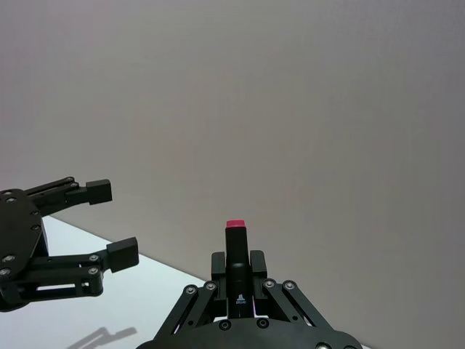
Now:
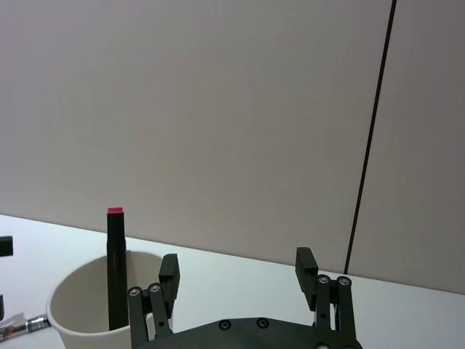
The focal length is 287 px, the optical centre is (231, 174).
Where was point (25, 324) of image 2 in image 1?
out of view
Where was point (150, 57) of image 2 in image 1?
[272, 82]
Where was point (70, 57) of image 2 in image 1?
[180, 76]
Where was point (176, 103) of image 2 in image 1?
[295, 138]
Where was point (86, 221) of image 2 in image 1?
[161, 252]
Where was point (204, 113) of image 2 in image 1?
[330, 153]
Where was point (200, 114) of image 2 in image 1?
[324, 155]
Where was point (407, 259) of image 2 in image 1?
out of view
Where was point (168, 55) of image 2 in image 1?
[297, 81]
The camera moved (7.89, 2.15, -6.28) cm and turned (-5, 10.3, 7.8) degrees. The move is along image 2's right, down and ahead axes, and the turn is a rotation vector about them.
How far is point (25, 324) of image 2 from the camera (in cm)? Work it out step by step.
In image 1: out of view, so can't triangulate
Depth by eye ≈ 31.5 cm
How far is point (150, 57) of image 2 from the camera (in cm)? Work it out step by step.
In image 1: (272, 82)
Lens distortion: small
Without the rotation = (272, 82) rotated by (5, -10.3, -7.8) degrees = (206, 53)
Disparity in x = 206 - 150 = 56 px
Pixels from centre = 206 - 231 = -25 px
Depth = (focal length × move right - pixels from centre × move ahead) / disparity = (287 × 7.89 - (-25) × (-6.28)) / 56 = (2264.43 - 157) / 56 = 2107.43 / 56 = 37.6 cm
